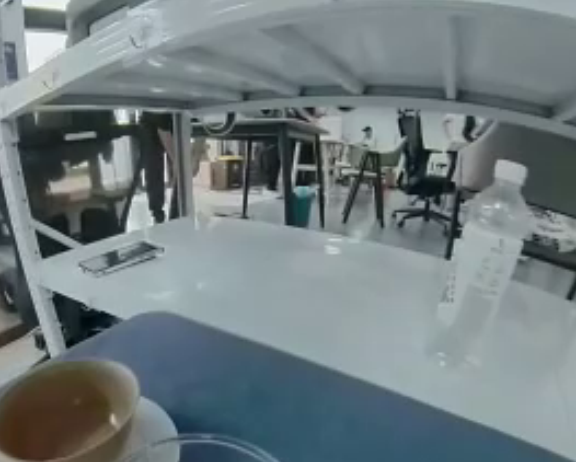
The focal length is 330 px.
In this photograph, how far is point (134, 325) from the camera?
1.267ft

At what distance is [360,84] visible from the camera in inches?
31.37

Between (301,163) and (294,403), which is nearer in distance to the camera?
(294,403)

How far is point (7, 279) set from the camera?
3.354 feet

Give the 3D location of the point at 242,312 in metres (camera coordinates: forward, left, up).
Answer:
(0.445, 0.061, -0.109)

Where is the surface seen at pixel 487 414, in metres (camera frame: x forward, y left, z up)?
(0.288, -0.211, -0.163)

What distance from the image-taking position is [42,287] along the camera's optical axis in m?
0.632

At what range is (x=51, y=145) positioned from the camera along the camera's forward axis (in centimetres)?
77.3

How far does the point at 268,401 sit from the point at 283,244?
0.543 metres

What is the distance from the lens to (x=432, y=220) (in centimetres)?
344.9

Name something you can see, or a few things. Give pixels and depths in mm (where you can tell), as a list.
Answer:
- water bottle (480, 263)
- white shelf rack (377, 20)
- phone (119, 255): 628 mm
- white table (377, 316): 474 mm
- bowl (64, 414): 201 mm

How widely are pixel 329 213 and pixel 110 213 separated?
8.279ft

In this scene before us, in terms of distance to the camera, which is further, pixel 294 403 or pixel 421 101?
pixel 421 101

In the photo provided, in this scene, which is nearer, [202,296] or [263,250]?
[202,296]

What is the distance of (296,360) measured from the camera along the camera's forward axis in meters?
0.341

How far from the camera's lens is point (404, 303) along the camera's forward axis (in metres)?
0.530

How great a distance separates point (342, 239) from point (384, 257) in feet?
0.473

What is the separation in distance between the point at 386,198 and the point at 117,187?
9.884ft
